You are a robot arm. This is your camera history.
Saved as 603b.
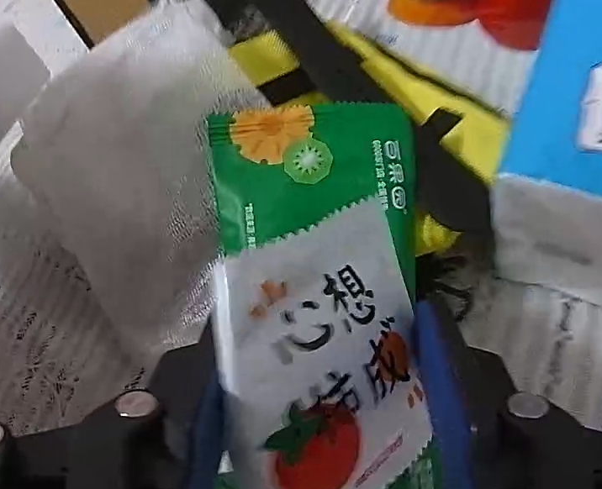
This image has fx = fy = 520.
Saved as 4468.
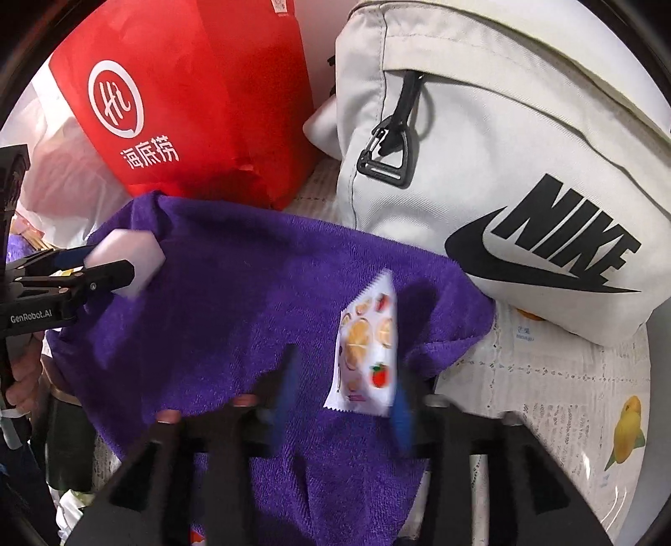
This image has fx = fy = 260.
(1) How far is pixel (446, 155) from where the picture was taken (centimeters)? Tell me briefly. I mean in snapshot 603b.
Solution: Roughly 14.4 cm.
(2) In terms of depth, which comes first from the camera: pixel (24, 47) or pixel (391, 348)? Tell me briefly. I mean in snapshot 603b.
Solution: Pixel (391, 348) is the nearer one.
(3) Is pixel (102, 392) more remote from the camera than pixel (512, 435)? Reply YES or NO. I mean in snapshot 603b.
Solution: YES
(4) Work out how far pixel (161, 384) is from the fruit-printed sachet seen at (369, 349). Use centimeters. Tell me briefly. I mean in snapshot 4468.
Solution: About 16.1 cm, straight-line.
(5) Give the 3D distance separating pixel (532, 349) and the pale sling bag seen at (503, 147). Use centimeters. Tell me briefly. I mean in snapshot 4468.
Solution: The distance is about 13.4 cm.
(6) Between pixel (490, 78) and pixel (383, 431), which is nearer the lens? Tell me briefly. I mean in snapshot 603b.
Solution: Going with pixel (383, 431).
